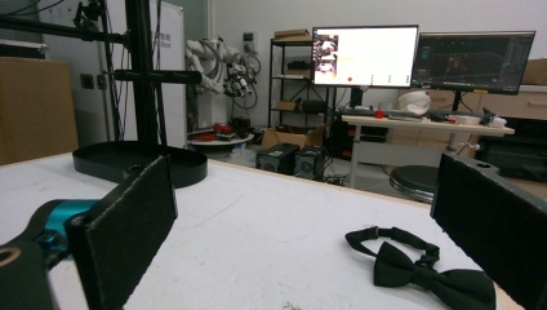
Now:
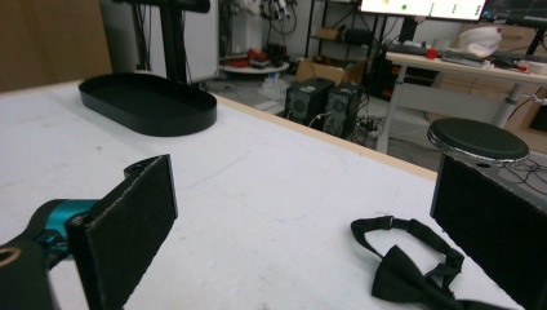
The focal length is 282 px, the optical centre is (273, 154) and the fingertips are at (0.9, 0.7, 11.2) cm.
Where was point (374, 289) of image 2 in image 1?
[376, 280]
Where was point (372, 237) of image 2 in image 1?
[364, 244]
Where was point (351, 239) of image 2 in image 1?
[347, 248]
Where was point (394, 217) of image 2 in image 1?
[378, 227]
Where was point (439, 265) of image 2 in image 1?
[421, 257]
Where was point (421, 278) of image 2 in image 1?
[410, 262]
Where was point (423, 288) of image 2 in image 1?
[414, 269]
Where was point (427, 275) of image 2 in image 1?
[414, 262]
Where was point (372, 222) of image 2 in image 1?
[362, 234]
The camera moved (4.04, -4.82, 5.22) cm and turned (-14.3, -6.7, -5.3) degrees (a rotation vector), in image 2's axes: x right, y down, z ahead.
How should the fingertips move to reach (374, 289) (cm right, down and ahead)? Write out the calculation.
Match in image 1: (376, 280)
Lens distortion: small
With the camera's turn undone = (376, 280) rotated by (14.3, 6.7, 5.3) degrees = (396, 216)
Parallax in y = 216 - 289 = -73 px
Pixels from centre = 216 - 154 = 62 px
Depth = (focal length * move down - pixels from centre * move ahead) / parallax = (282 * (-4.82) - 62 * 5.22) / (-73) = (-1359.24 - 323.64) / (-73) = -1682.88 / (-73) = 23.1 cm
Right of the camera ≈ 8.4 cm
Down from the camera ≈ 11.2 cm
From the fingertips = (right, down, depth) - fingertips = (8.4, 11.2, 23.1) - (0.9, 0.7, 11.2) = (7.5, 10.5, 11.9) cm
Would closing now pinch that exact spot? no
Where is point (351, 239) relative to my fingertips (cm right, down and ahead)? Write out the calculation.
Match in image 1: (347, 248)
Lens distortion: small
With the camera's turn undone = (347, 248) rotated by (14.3, 6.7, 5.3) degrees = (373, 184)
Parallax in y = 184 - 239 = -55 px
Pixels from centre = 184 - 154 = 30 px
Depth = (focal length * move down - pixels from centre * move ahead) / parallax = (282 * (-4.82) - 30 * 5.22) / (-55) = (-1359.24 - 156.6) / (-55) = -1515.84 / (-55) = 27.6 cm
Right of the camera = (x - centre x) * depth / focal length = (351 - 273) * 27.6 / 282 = 7.6 cm
Down from the camera = (y - centre y) * depth / focal length = (239 - 154) * 27.6 / 282 = 8.3 cm
From the fingertips = (right, down, depth) - fingertips = (7.6, 8.3, 27.6) - (0.9, 0.7, 11.2) = (6.7, 7.6, 16.4) cm
Would closing now pinch that exact spot? no
